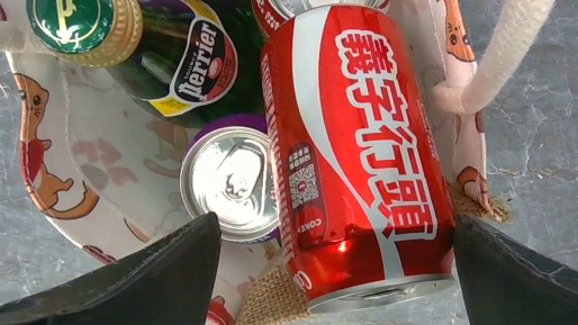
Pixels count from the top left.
Q: How far apart are the red can at pixel [367, 210] and the canvas bag at pixel [262, 300] in real space, point to point, in mm? Return JSON.
A: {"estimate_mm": 77}
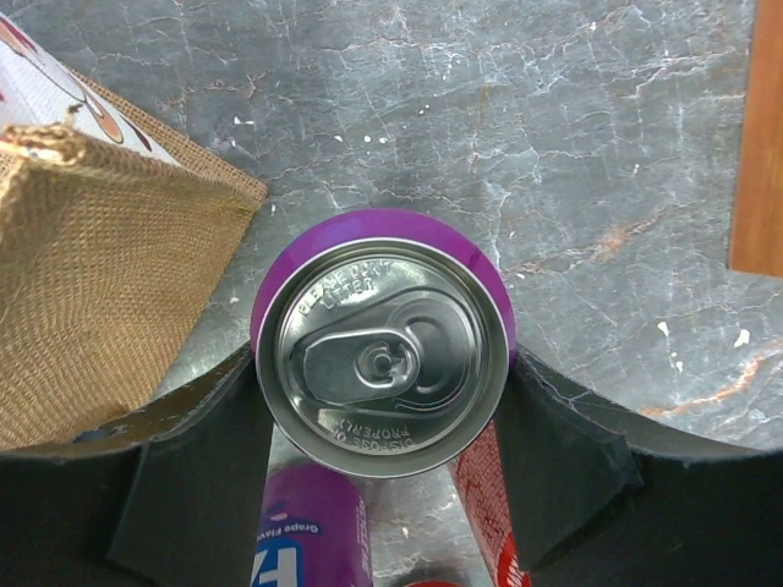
Q: How far apart are the purple soda can at pixel [382, 323] and the red can at pixel [477, 473] in real space, point to point, in mm? Return JSON.
A: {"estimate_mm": 110}
